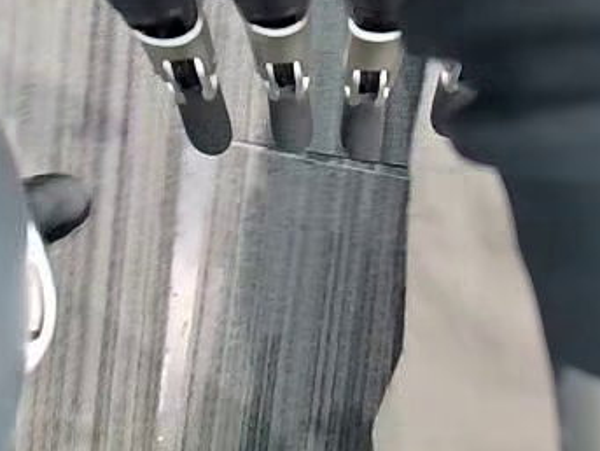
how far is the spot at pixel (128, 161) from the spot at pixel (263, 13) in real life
About 483 millimetres.
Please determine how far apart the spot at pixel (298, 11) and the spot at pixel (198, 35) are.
About 24 millimetres.
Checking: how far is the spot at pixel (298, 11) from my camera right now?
About 120 millimetres.
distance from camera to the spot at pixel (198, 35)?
About 124 millimetres.
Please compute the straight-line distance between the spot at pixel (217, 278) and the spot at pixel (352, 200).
About 182 millimetres.
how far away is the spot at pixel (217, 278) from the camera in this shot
About 605 millimetres.
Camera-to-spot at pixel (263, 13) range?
About 113 millimetres.
